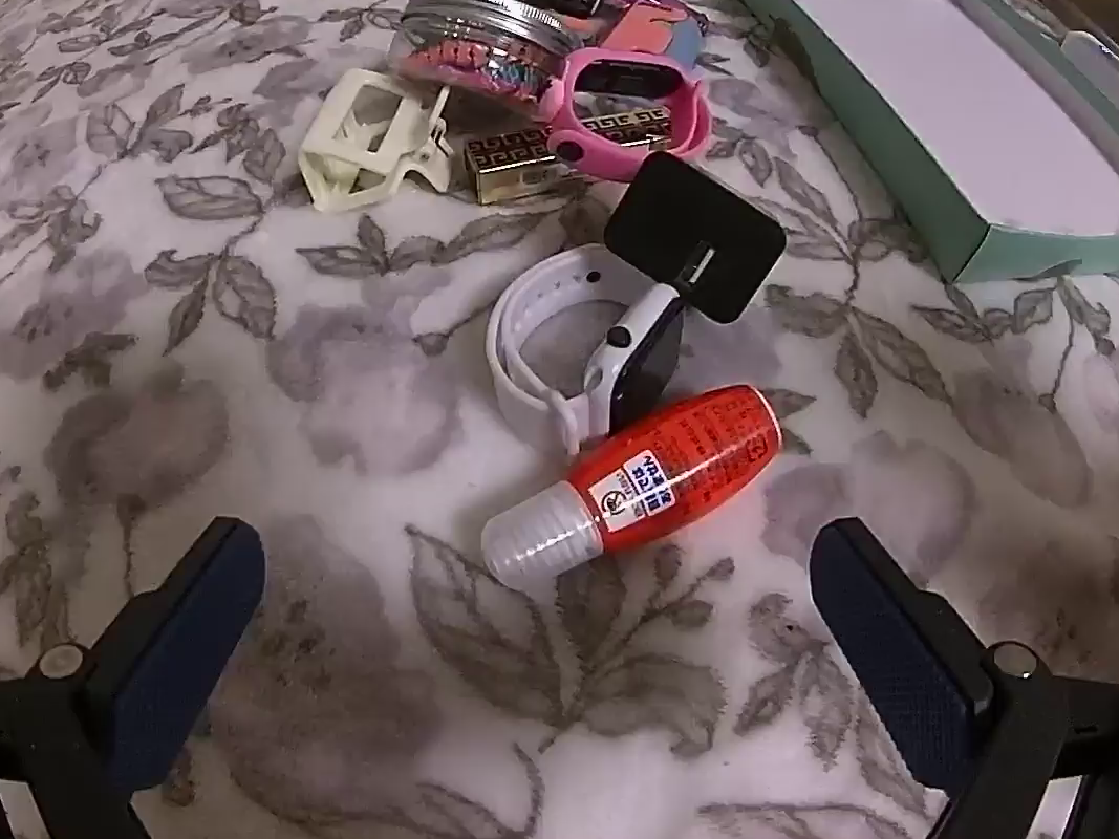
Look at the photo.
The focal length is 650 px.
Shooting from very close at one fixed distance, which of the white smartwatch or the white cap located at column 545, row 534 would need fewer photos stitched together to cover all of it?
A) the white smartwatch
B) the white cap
B

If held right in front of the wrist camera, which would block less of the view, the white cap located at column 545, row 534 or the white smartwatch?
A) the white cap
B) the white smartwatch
A

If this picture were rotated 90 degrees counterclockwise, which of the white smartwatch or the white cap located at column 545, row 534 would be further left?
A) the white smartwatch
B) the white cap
A

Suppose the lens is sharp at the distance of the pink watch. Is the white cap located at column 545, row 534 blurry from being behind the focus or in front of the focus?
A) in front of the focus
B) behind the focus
A

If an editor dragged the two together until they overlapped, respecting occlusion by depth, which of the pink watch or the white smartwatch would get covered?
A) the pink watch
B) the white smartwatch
A

